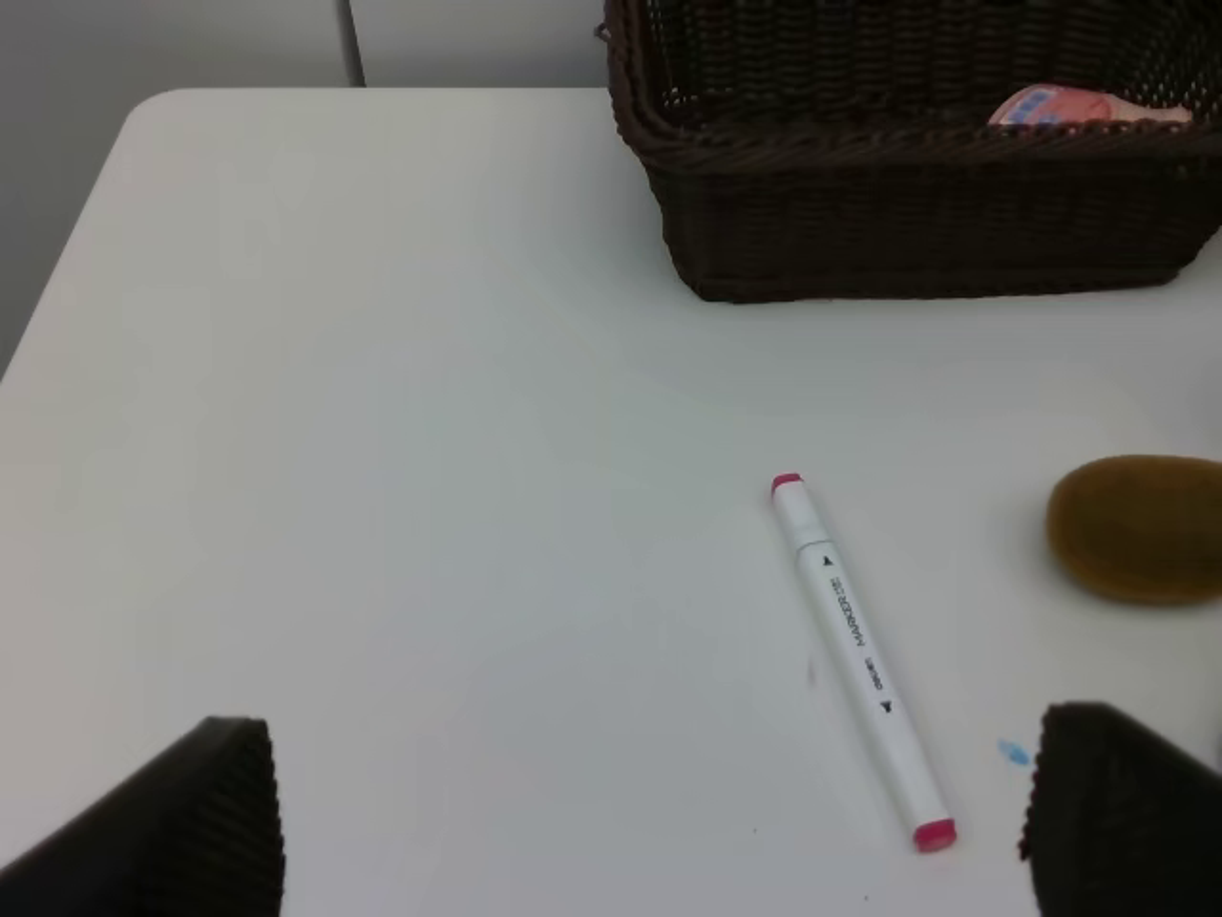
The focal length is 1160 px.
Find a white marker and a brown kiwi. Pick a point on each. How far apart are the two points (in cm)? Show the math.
White marker: pixel (860, 656), depth ≈ 40.6 cm
Brown kiwi: pixel (1140, 530), depth ≈ 42.8 cm
Gap in the image plane ≈ 11.5 cm
Depth gap = 42.8 - 40.6 = 2.2 cm
Total distance = √(gap in the image plane² + depth gap²) = √(11.5² + 2.2²) = 11.7 cm
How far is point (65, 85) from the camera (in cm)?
73.0
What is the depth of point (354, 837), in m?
0.377
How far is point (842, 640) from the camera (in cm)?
40.9
